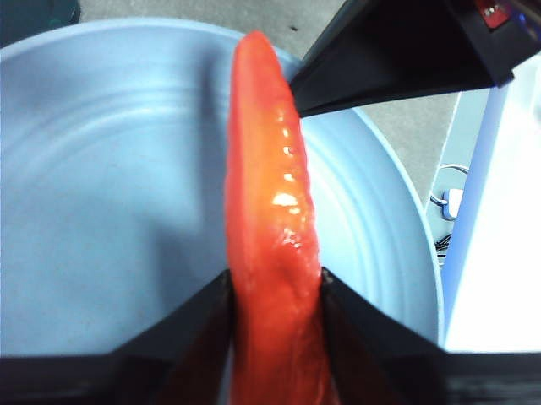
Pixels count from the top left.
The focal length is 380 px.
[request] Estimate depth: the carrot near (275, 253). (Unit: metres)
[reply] Approximately 0.110 m.
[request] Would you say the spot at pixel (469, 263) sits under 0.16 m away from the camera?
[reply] No
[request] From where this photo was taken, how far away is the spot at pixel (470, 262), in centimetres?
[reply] I'd say 25.6 cm.
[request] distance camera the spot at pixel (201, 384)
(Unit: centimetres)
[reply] I'd estimate 9.2 cm.
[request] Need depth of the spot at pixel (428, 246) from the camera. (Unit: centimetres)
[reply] It's roughly 21.3 cm from the lens.
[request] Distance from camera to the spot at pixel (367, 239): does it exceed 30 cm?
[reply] No
